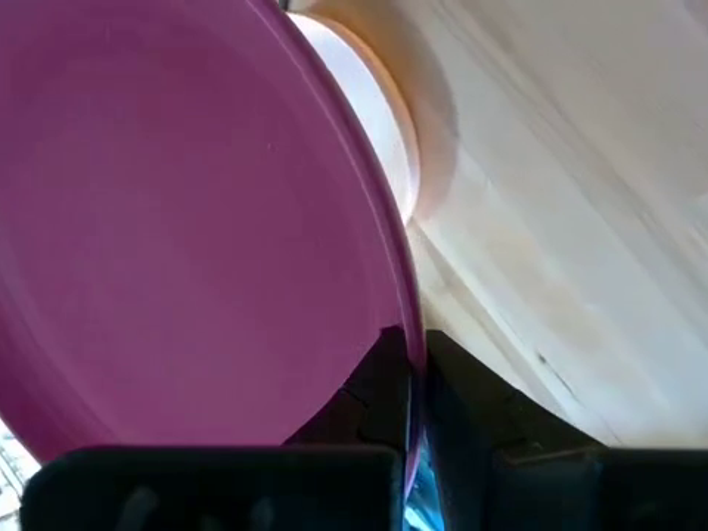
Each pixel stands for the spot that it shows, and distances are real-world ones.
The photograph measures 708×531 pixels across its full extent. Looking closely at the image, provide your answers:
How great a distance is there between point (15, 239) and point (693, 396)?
34.0 cm

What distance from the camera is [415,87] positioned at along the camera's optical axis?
0.992 feet

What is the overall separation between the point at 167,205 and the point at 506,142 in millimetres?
194

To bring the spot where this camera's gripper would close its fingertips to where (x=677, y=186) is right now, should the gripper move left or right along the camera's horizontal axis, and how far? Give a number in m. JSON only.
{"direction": "right", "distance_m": 0.132}

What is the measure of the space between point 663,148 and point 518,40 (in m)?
0.086

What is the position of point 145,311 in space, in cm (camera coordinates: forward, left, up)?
(17.1, 7.3, -1.6)

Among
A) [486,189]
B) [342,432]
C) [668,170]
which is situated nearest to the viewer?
[342,432]

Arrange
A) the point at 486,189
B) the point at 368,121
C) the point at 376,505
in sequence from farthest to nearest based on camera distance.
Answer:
the point at 368,121, the point at 486,189, the point at 376,505

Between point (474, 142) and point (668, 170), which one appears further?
point (474, 142)

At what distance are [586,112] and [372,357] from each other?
197mm

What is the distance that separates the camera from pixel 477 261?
0.345 m

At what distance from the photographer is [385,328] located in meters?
0.105

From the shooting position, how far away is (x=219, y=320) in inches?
6.15

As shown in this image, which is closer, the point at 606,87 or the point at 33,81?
the point at 33,81

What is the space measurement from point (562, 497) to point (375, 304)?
7.7 centimetres

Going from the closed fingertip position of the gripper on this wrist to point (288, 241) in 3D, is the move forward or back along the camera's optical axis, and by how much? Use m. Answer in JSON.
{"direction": "forward", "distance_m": 0.023}

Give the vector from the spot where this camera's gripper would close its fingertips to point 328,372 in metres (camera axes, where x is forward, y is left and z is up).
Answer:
(0.026, 0.022, -0.010)

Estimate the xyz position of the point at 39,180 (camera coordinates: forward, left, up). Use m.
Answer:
(0.169, 0.109, 0.029)

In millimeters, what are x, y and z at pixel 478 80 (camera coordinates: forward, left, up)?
(263, -70, 103)

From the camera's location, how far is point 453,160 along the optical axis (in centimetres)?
30.9

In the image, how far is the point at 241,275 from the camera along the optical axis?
0.146 meters

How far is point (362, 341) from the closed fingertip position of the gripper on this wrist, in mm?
20

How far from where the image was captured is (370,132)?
0.356m

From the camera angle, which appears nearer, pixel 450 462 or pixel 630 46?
pixel 450 462

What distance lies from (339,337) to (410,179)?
8.50 inches

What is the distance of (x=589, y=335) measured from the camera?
29.8 centimetres

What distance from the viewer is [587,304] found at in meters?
0.286
